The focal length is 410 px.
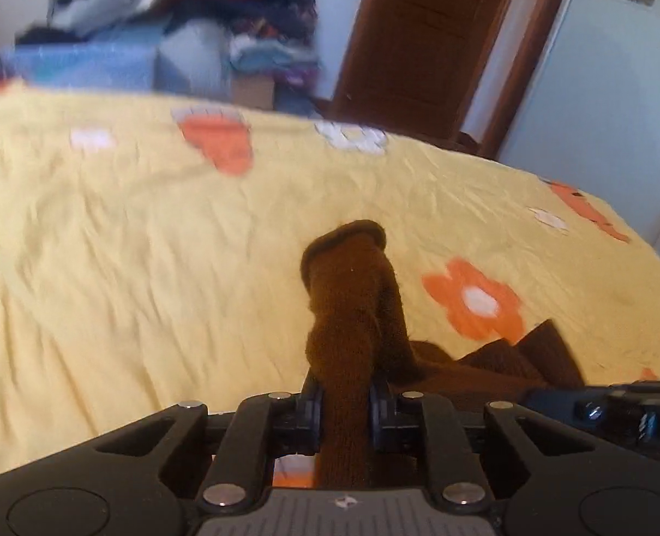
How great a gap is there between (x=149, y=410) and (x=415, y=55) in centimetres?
238.1

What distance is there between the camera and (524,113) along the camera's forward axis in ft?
4.114

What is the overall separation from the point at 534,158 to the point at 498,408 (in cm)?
136.2

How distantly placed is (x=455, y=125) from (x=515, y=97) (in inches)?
47.12

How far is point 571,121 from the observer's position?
105.1cm

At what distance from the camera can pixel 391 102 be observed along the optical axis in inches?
88.82

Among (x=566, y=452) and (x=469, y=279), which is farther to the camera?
(x=469, y=279)

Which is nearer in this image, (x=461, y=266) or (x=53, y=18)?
(x=461, y=266)

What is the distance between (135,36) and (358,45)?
1.201 m

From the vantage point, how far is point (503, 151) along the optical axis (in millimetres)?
1370

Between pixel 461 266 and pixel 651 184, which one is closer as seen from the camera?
pixel 461 266

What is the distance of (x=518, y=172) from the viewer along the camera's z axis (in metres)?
0.593

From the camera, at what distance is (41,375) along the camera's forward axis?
17.1cm

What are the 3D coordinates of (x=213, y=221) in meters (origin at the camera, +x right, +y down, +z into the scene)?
(-0.090, -0.036, 0.307)

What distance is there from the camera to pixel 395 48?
6.732ft

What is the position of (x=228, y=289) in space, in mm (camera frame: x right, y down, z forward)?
(-65, 13, 258)

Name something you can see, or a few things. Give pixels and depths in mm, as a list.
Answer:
- brown knit garment [352,312]: 133 mm
- brown door [439,17]: 1970 mm
- pale blue wardrobe [624,94]: 844 mm
- bedspread [106,241]: 259 mm

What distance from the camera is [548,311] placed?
0.326m
